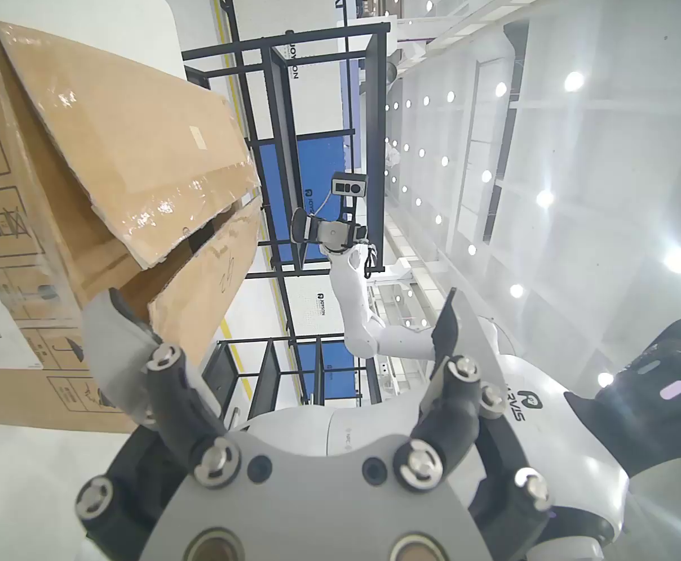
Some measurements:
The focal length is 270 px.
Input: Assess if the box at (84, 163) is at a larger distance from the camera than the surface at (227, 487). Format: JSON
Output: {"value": true}
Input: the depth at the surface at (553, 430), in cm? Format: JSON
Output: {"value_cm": 37.9}
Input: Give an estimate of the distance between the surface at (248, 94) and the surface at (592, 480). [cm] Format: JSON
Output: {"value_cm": 336.8}
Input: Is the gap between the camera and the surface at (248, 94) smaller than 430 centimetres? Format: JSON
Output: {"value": true}
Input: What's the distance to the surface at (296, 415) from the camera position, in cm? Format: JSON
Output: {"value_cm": 55.5}
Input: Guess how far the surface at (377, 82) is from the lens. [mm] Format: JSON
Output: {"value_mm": 808}
